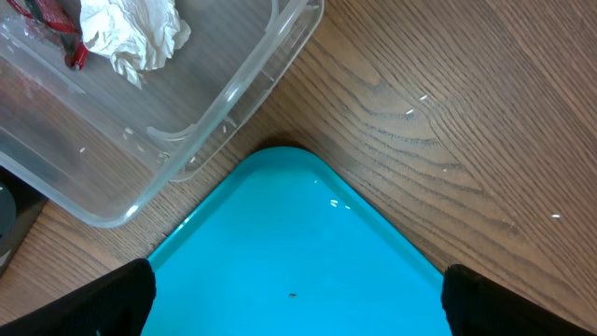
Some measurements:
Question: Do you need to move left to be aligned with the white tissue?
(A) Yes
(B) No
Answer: A

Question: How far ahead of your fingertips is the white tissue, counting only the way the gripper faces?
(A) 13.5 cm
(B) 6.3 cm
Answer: A

